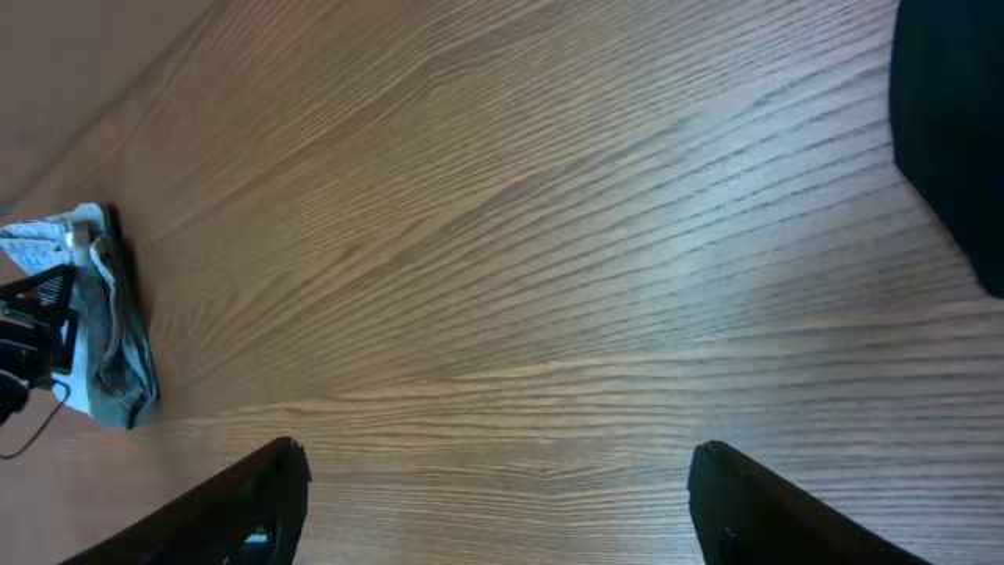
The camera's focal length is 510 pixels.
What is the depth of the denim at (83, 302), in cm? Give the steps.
Actual size ≈ 26.3 cm
Edges: (49, 217), (132, 425)
Apparent size = √((132 − 49)² + (425 − 217)²) = 224 px
Depth = focal length × actual size ÷ apparent size = 510 × 26.3 ÷ 224 = 59.9 cm
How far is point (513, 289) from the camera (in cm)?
34.6
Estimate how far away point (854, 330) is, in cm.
24.8
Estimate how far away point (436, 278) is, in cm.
37.8
